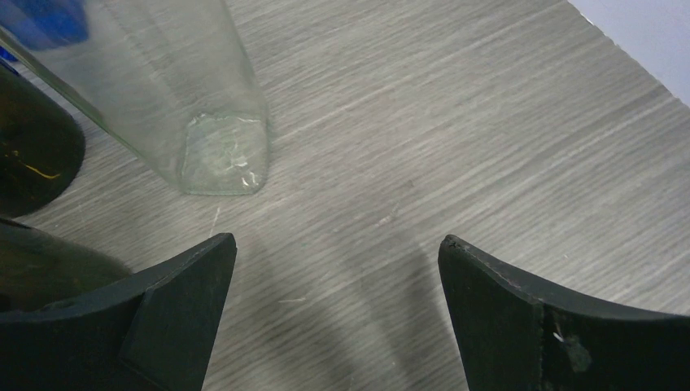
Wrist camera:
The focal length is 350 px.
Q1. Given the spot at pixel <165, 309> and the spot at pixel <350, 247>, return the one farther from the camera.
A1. The spot at pixel <350, 247> lies farther out.

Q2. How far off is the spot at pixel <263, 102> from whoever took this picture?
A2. Depth: 18.8 cm.

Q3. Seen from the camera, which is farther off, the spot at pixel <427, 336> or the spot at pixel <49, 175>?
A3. The spot at pixel <49, 175> sits farther back.

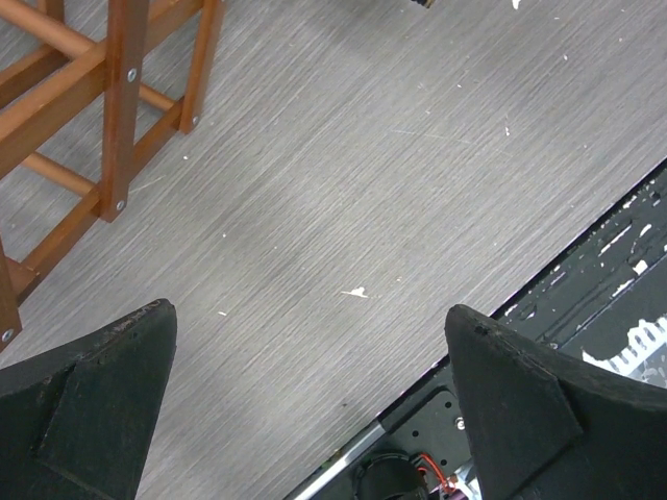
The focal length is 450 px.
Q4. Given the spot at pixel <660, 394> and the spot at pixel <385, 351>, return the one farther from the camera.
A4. The spot at pixel <385, 351> lies farther out.

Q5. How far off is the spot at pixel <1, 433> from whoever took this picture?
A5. Depth: 6.5 cm.

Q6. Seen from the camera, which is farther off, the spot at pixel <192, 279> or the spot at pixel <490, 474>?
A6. The spot at pixel <192, 279> sits farther back.

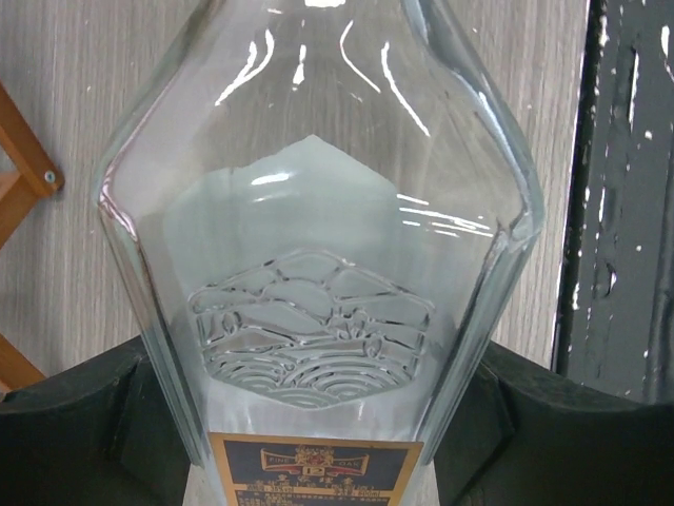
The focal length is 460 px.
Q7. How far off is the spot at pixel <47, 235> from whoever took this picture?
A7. Depth: 30.5 cm.

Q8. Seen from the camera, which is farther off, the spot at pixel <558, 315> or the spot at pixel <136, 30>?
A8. The spot at pixel <136, 30> sits farther back.

